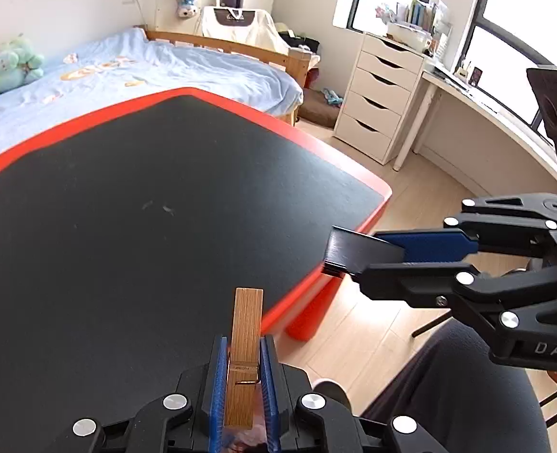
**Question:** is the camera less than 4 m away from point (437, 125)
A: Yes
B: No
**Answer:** A: Yes

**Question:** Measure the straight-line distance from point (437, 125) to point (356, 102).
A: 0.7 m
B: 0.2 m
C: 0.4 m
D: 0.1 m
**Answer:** A: 0.7 m

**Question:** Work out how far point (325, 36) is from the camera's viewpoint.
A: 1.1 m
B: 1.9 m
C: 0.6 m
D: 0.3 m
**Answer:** B: 1.9 m

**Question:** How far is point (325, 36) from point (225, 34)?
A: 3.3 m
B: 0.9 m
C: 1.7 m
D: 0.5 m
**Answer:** B: 0.9 m

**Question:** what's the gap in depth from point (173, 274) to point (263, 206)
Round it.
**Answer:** 0.1 m

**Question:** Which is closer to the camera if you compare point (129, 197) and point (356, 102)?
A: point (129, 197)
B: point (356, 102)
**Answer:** A: point (129, 197)

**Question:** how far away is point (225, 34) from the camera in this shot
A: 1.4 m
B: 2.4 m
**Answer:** A: 1.4 m

